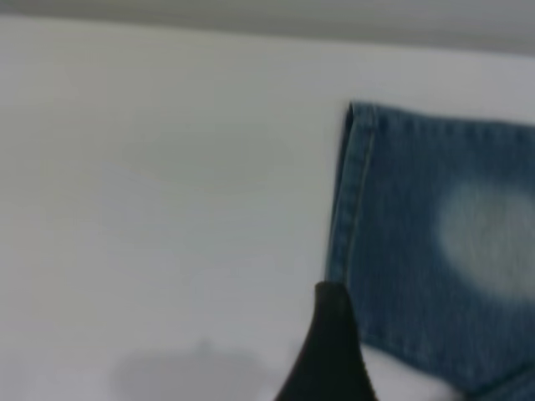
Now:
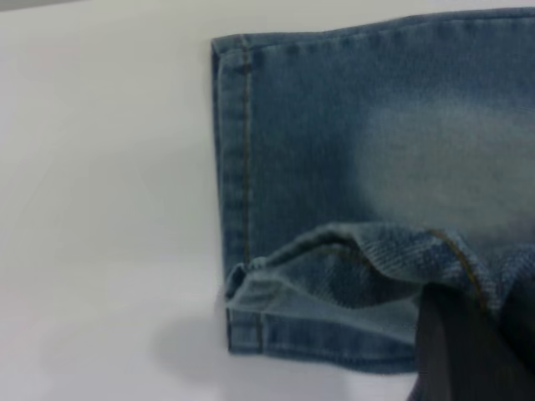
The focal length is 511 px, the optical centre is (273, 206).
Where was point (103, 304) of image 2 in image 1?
[255, 257]
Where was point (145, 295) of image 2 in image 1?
[284, 258]
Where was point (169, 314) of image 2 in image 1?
[298, 275]
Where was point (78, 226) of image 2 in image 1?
[245, 201]
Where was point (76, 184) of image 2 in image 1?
[247, 171]
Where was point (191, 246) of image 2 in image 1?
[319, 233]
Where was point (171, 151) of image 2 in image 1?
[314, 164]
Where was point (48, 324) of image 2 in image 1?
[218, 261]
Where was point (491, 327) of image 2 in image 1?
on the gripper
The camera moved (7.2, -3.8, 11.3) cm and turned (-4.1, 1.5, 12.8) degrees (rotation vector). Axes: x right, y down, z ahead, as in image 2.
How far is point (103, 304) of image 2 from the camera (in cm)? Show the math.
Same point in image 1: (255, 257)
Lens distortion: small
Corrected for the turn = (255, 257) rotated by (4.1, -1.5, -12.8) degrees = (249, 225)
Parallax in x = 249 - 103 = 146 px
Pixels from centre = 249 - 273 = -24 px
Depth = (focal length × move right - pixels from centre × move ahead) / parallax = (511 × 7.2 - (-24) × 11.3) / 146 = (3679.2 - (-271.2)) / 146 = 3950.4 / 146 = 27.1 cm
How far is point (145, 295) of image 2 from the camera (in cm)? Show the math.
Same point in image 1: (284, 258)
Lens distortion: small
Corrected for the turn = (284, 258) rotated by (4.1, -1.5, -12.8) degrees = (278, 219)
Parallax in x = 278 - 145 = 133 px
Pixels from centre = 278 - 273 = 5 px
Depth = (focal length × move right - pixels from centre × move ahead) / parallax = (511 × 7.2 - 5 × 11.3) / 133 = (3679.2 - 56.5) / 133 = 3622.7 / 133 = 27.2 cm
